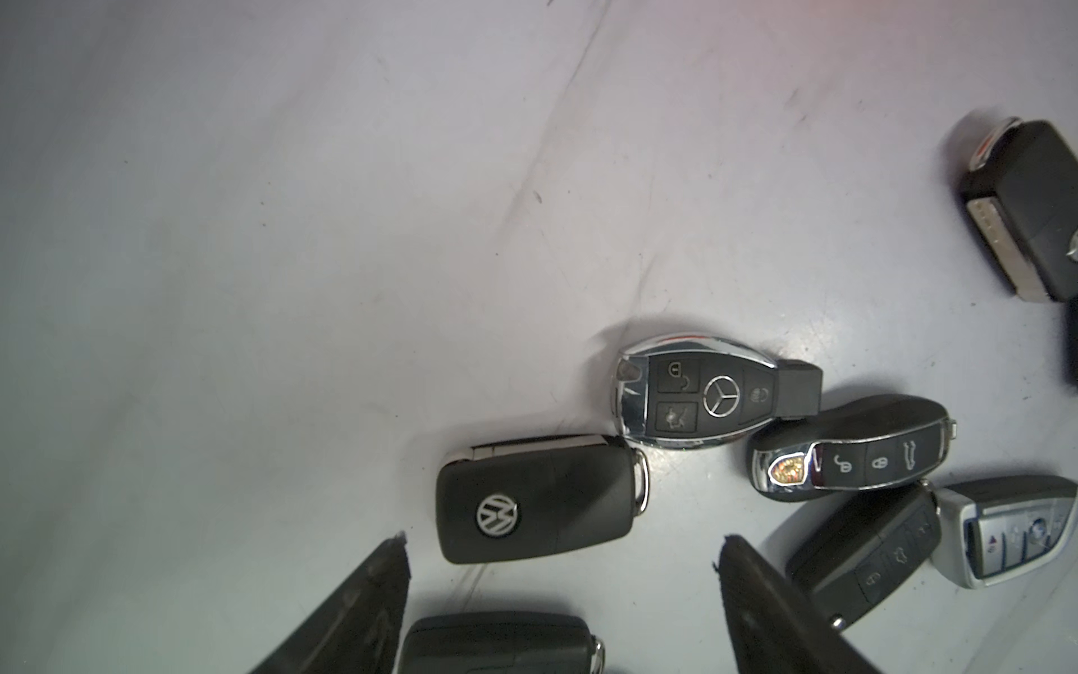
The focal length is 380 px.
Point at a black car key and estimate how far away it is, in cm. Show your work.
Location: (873, 443)
Edges: (749, 462), (956, 429)
Span in the image = sqrt((956 - 749)^2 + (462 - 429)^2) = 210 px
Real span: about 8.0 cm
Depth = focal length * real span / span in the image = 380 * 8.0 / 210 = 14.5 cm
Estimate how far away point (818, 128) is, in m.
0.131
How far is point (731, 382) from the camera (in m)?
0.124
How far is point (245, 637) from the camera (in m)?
0.121
